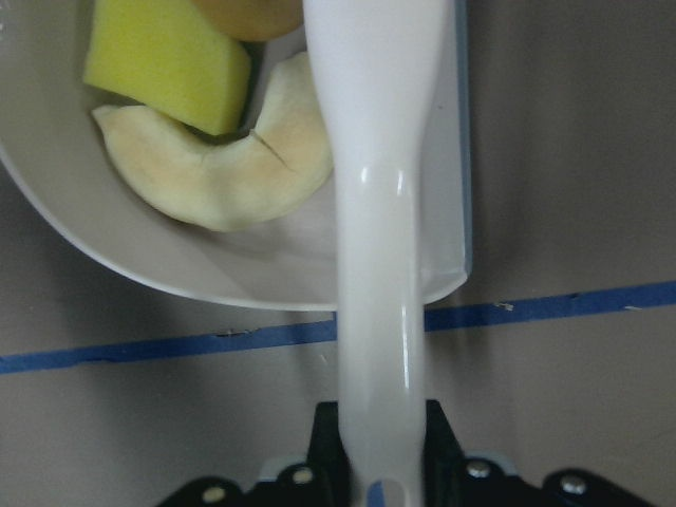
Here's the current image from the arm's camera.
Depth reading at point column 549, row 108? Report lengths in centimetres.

Looking through the camera, point column 549, row 108 is about 19.1 cm away.

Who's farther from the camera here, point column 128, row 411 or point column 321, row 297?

Checking point column 128, row 411 against point column 321, row 297, the farther from the camera turns out to be point column 128, row 411.

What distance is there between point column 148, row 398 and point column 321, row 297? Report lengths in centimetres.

The real-world distance between point column 148, row 398 and point column 321, row 297 is approximately 11.3 cm.

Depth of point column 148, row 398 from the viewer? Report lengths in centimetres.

The z-distance from the camera to point column 148, row 398 is 24.4 cm.

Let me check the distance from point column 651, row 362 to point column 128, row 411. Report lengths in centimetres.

Between point column 651, row 362 and point column 128, row 411, the distance is 24.3 cm.

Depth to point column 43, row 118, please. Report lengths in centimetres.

Point column 43, row 118 appears at a camera distance of 18.6 cm.

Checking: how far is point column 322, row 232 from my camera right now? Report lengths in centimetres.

In camera coordinates, point column 322, row 232 has a depth of 20.4 cm.

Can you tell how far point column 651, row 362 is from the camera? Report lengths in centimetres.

The distance from the camera to point column 651, row 362 comes out to 20.3 cm.

